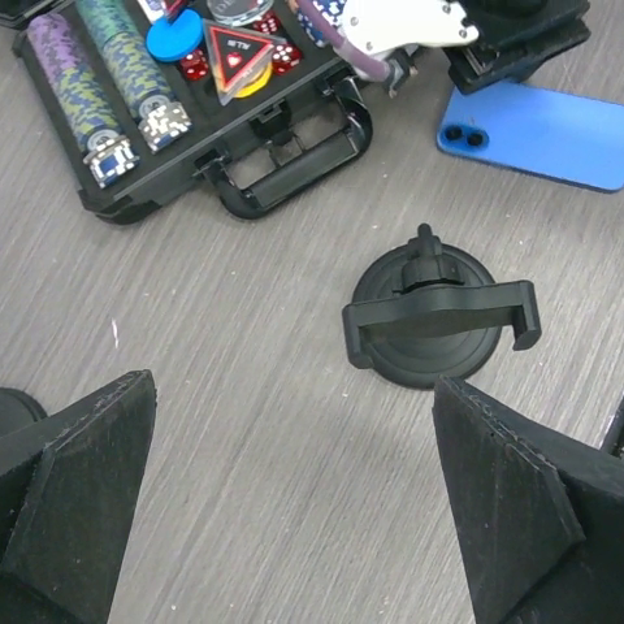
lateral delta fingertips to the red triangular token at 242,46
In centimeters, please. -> Left: 4 centimeters
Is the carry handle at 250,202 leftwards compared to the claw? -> Yep
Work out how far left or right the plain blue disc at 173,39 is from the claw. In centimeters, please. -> Left: 10 centimeters
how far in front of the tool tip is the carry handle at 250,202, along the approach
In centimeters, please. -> 28 centimeters
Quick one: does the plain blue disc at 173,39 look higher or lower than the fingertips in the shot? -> Higher
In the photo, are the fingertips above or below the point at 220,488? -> Above
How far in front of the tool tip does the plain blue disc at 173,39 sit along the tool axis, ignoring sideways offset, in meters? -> 0.39 meters
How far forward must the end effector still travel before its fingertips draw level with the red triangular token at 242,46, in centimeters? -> 37 centimeters
